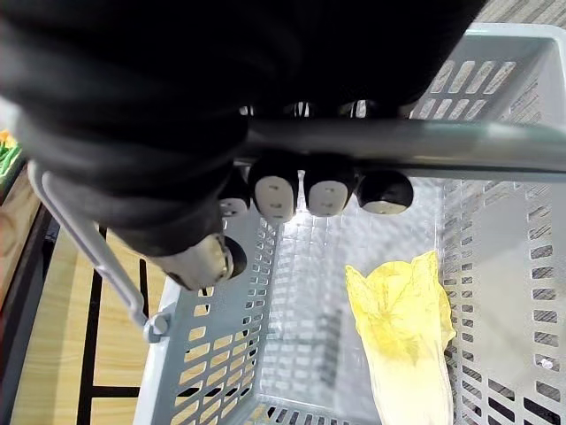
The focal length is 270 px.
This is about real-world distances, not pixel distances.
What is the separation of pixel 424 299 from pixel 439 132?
223mm

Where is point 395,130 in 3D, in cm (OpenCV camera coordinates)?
(3.6, -2.7, 7.9)

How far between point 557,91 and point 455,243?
6.00 inches

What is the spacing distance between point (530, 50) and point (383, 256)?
0.215 meters

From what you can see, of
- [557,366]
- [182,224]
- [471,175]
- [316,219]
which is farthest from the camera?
[316,219]

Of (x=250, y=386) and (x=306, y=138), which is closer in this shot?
(x=306, y=138)

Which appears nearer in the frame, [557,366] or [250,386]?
[557,366]

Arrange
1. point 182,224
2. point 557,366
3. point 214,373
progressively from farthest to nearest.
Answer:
1. point 214,373
2. point 557,366
3. point 182,224

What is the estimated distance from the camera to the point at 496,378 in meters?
0.202

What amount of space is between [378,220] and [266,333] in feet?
0.639

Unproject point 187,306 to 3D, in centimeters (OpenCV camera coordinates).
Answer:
(-6.2, 5.9, 18.9)

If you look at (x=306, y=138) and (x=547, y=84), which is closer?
(x=306, y=138)

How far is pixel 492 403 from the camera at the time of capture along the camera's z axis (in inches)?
7.96

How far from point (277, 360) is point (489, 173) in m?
0.298

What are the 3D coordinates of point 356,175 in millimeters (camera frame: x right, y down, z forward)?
(29, -17, 96)

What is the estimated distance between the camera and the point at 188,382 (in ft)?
0.650

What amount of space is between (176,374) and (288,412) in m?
0.170

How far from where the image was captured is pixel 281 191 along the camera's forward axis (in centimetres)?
8.9

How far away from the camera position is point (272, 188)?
88mm

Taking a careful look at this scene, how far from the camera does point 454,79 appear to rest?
21.5 cm

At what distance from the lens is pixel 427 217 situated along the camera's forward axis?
31.1cm

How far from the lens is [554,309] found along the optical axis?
6.20 inches

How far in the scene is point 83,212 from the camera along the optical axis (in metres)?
0.060
